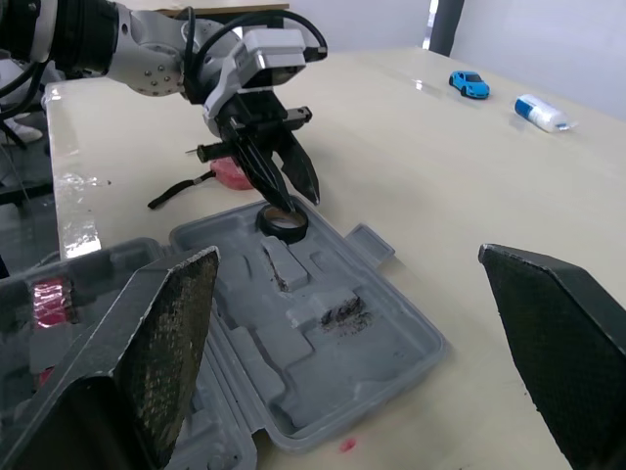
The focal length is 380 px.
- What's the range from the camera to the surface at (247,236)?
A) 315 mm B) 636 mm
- A
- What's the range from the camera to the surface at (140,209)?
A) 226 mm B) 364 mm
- B
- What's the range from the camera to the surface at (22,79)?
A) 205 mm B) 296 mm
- B
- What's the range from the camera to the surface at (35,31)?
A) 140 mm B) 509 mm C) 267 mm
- C
